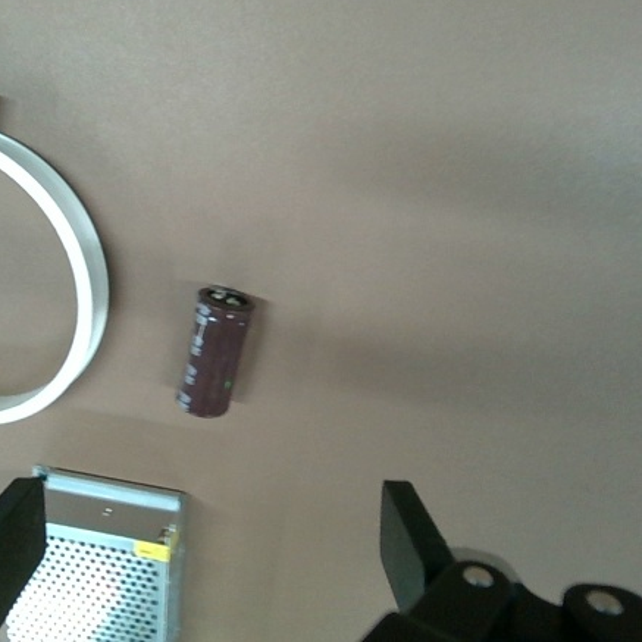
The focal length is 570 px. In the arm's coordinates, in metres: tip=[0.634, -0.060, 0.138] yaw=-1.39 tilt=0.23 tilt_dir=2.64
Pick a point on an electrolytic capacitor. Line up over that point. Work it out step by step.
Electrolytic capacitor: at (215, 351)
Where the gripper would land: (269, 340)
Offset right in the image ≈ -0.024 m
Offset up in the image ≈ 0.003 m
Image right, in the arm's axes = (cos(yaw), sin(yaw)) = (cos(-1.39), sin(-1.39)) = (0.180, -0.984)
Image up, in the arm's axes = (-sin(yaw), cos(yaw)) = (0.984, 0.180)
Move = offset right × image right + offset up × image up = -0.024 × (0.180, -0.984) + 0.003 × (0.984, 0.180) = (-0.001, 0.024) m
Target = tip + move = (0.634, -0.060) + (-0.001, 0.024) = (0.633, -0.036) m
Length of the move = √((-0.001)² + 0.024²) = 0.024 m
Lined up before the move (within 0.02 m)? 0.024 ≥ 0.02, so no
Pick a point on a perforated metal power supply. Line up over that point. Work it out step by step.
Perforated metal power supply: at (99, 570)
Where the gripper would land: (269, 340)
Offset right in the image ≈ -0.095 m
Offset up in the image ≈ -0.129 m
Image right, in the arm's axes = (cos(yaw), sin(yaw)) = (cos(-1.39), sin(-1.39)) = (0.180, -0.984)
Image up, in the arm's axes = (-sin(yaw), cos(yaw)) = (0.984, 0.180)
Move = offset right × image right + offset up × image up = -0.095 × (0.180, -0.984) + (-0.129) × (0.984, 0.180) = (-0.144, 0.070) m
Target = tip + move = (0.634, -0.060) + (-0.144, 0.070) = (0.490, 0.010) m
Length of the move = √((-0.144)² + 0.070²) = 0.160 m
Lined up before the move (within 0.02 m)? 0.160 ≥ 0.02, so no
